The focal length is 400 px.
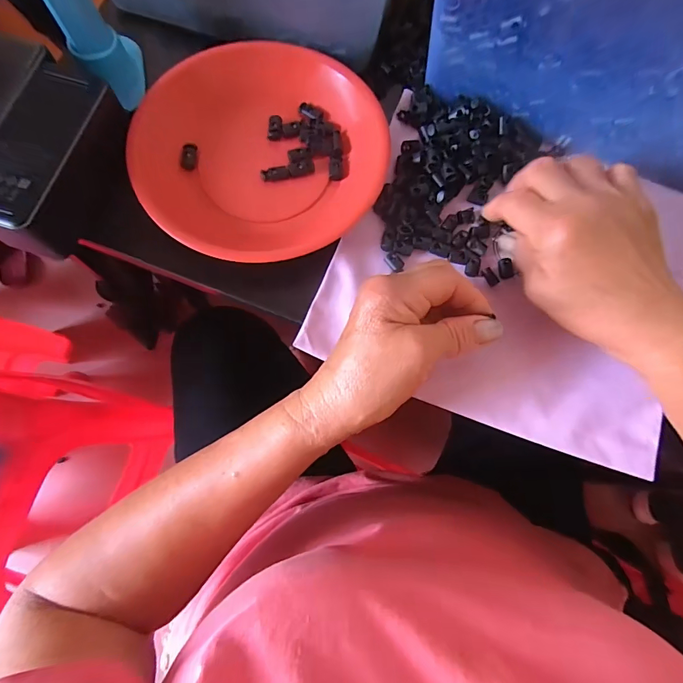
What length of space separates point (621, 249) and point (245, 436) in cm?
24.6

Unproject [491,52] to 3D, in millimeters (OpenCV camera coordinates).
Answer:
(106, -204, 281)

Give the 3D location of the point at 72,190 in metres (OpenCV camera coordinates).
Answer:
(-0.195, -0.110, 0.289)

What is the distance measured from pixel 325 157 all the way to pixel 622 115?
0.723ft

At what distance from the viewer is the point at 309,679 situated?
0.555 ft

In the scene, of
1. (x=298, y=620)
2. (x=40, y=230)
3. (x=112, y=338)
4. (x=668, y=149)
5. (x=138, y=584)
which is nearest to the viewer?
(x=298, y=620)

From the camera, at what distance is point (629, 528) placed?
0.965 meters

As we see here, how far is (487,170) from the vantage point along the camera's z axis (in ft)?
1.050

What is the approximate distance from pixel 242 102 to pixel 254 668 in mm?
379

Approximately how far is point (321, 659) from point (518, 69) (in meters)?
0.378

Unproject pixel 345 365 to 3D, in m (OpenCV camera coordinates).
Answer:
(0.002, 0.014, 0.227)

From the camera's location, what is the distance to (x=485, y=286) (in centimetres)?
30.6

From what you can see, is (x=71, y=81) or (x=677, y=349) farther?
(x=71, y=81)

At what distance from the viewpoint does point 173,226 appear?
28.8cm

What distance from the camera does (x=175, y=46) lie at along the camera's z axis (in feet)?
1.338

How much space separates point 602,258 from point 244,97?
0.970ft

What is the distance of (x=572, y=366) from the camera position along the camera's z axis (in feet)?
0.940

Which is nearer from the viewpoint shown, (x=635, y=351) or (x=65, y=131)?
(x=635, y=351)

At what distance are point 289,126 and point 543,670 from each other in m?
0.379

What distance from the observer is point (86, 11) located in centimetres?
28.7

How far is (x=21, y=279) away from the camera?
106.5 centimetres

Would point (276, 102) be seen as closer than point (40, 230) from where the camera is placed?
No

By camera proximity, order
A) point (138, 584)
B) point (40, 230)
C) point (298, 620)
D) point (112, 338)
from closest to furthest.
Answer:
point (298, 620) → point (138, 584) → point (40, 230) → point (112, 338)
